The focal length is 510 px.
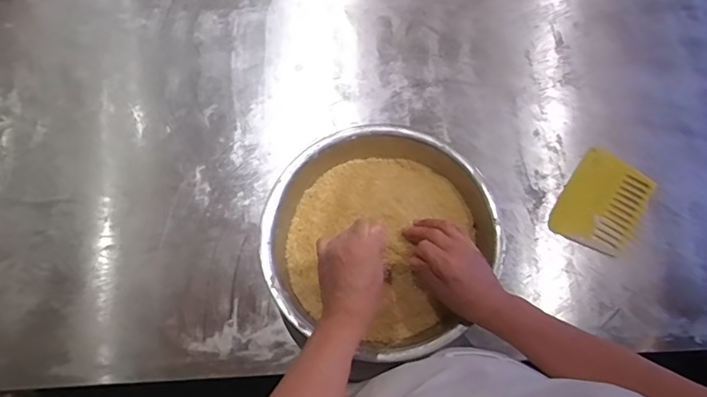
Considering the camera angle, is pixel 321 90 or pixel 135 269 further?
pixel 321 90

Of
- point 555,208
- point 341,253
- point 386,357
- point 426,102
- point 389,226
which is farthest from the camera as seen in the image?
point 426,102

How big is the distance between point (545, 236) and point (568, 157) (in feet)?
0.484

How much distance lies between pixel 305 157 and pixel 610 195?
485 mm

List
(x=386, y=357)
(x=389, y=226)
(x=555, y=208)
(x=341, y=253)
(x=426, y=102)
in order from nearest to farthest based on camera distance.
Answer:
1. (x=341, y=253)
2. (x=386, y=357)
3. (x=389, y=226)
4. (x=555, y=208)
5. (x=426, y=102)

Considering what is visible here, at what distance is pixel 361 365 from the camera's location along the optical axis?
640 mm

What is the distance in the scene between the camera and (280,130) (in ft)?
2.938

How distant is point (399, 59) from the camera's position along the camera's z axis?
93.9 cm

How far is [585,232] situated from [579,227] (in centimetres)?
1.0

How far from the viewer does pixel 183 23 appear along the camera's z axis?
0.979m

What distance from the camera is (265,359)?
0.752 meters

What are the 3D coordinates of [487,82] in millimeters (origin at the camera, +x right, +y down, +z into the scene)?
(237, -205, 905)

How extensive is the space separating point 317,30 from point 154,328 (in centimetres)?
60.0

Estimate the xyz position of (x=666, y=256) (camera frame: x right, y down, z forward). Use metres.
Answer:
(0.477, 0.089, 0.781)

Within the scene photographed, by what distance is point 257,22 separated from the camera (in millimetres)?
972

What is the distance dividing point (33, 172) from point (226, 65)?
1.249 feet

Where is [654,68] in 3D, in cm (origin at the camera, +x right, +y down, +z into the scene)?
(52.1, -22.5, 88.6)

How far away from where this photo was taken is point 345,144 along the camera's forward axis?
30.11 inches

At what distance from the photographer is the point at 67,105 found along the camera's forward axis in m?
0.932

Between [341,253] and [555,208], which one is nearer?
[341,253]

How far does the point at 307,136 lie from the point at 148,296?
0.364 metres

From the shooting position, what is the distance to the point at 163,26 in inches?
38.51

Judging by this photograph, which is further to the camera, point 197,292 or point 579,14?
point 579,14
